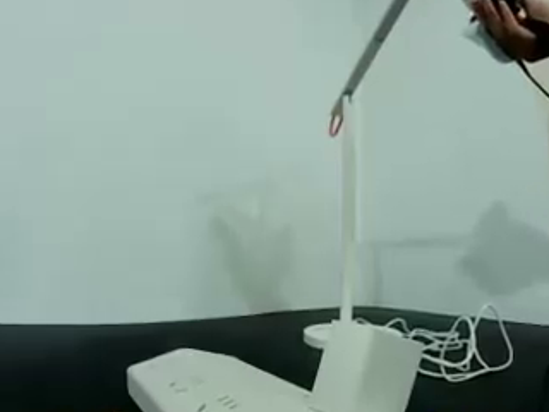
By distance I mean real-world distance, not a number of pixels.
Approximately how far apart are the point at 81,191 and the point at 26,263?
0.15 metres

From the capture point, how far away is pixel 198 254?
2.195 ft

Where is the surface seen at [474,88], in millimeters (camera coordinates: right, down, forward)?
(492, -308, 773)

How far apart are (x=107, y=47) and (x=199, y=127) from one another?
0.25 metres

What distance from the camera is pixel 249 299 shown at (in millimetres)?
731

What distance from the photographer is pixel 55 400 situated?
0.24m

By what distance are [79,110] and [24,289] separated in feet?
1.01

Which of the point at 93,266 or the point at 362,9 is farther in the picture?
the point at 362,9

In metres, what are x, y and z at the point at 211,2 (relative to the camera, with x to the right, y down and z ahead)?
(-0.140, -0.471, 0.730)

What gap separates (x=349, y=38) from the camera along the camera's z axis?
1.02m

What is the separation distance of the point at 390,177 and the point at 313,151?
248 millimetres

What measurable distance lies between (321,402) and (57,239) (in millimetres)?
504

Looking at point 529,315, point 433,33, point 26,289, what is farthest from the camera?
point 433,33

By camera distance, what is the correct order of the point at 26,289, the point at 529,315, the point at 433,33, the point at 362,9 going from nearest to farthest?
the point at 26,289
the point at 529,315
the point at 433,33
the point at 362,9

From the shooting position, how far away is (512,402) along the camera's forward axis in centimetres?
23.8

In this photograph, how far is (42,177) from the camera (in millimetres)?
494

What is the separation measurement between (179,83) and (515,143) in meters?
0.73

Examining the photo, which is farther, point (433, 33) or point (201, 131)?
point (433, 33)

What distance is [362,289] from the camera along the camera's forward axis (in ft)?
3.29

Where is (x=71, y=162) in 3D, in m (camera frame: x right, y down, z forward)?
(-0.332, -0.081, 0.527)

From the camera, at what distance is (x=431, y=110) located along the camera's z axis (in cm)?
87.5

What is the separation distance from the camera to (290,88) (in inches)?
33.49

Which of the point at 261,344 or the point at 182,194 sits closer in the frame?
the point at 261,344
